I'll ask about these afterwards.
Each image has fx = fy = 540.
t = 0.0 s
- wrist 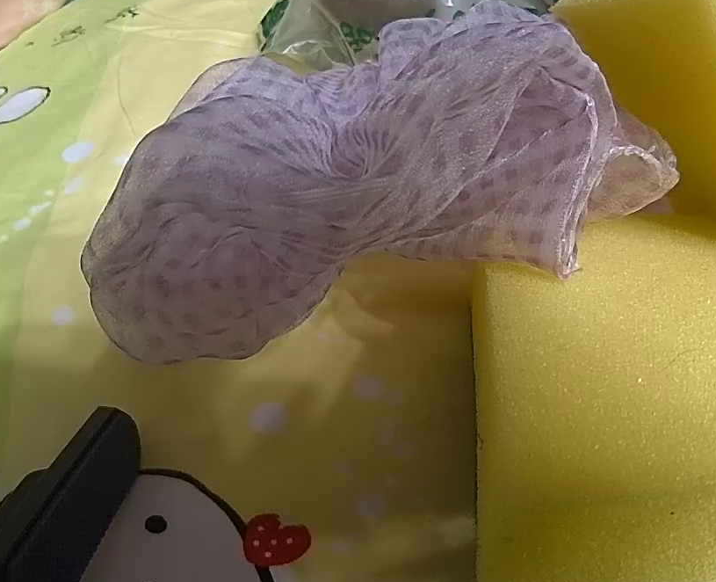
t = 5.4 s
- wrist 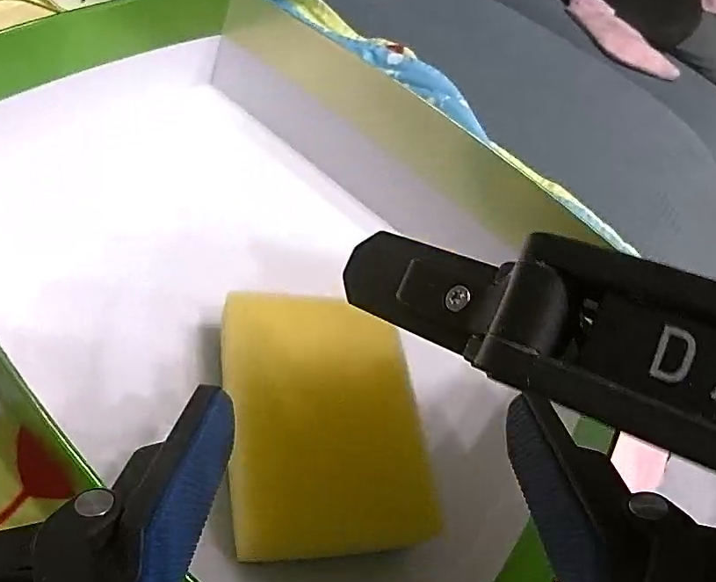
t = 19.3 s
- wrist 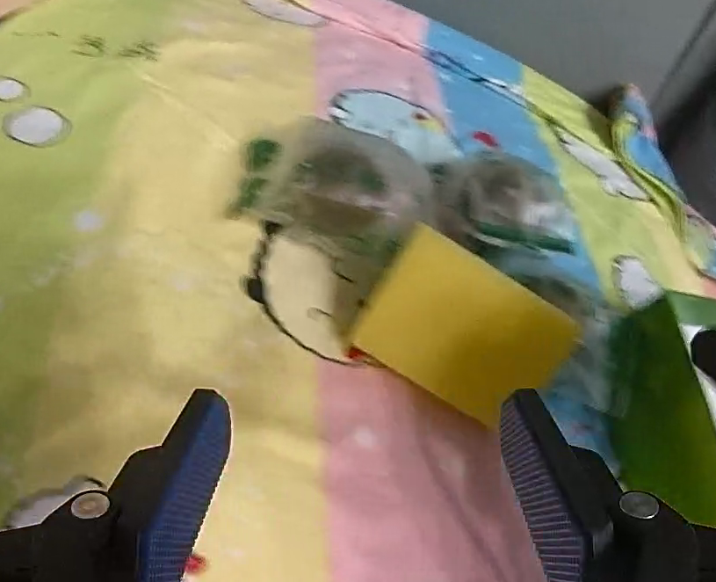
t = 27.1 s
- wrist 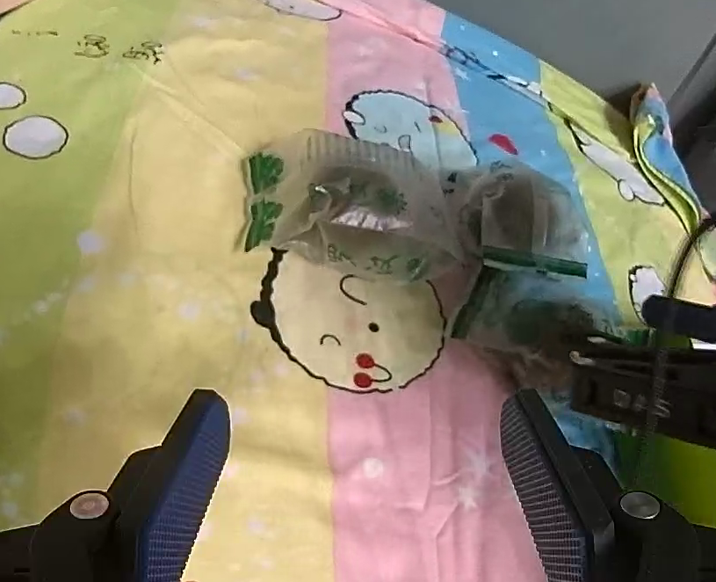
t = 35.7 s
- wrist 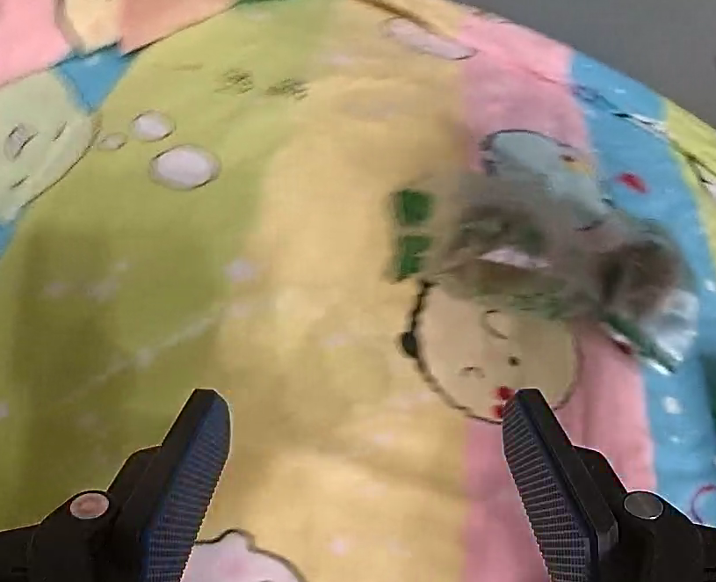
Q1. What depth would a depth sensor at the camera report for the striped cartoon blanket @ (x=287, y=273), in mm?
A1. 261 millimetres.

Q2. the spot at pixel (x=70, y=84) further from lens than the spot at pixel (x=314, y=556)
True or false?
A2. True.

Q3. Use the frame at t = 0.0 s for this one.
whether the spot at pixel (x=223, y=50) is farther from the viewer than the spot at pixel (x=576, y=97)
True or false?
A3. True.

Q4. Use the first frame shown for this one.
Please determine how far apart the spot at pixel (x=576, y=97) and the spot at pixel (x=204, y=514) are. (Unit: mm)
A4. 101 millimetres.

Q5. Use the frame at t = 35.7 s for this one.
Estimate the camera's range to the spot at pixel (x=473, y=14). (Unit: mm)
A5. 473 millimetres.

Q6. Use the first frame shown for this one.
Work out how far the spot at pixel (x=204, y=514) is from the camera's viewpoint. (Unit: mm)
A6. 99 millimetres.

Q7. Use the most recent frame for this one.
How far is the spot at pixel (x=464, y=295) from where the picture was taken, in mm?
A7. 285 millimetres.

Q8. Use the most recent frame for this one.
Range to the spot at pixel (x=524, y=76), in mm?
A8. 450 millimetres.

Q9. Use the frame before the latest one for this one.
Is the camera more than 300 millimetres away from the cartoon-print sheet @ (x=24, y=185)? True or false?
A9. False.

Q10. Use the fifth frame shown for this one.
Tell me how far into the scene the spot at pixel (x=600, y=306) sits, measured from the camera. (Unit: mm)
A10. 267 millimetres.

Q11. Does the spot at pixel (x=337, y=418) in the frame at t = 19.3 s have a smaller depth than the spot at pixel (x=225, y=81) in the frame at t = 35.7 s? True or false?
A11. True.

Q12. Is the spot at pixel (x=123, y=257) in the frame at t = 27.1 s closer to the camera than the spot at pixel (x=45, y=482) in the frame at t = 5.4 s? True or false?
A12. False.

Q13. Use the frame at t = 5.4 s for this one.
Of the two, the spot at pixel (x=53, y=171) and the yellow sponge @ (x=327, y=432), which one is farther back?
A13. The spot at pixel (x=53, y=171).

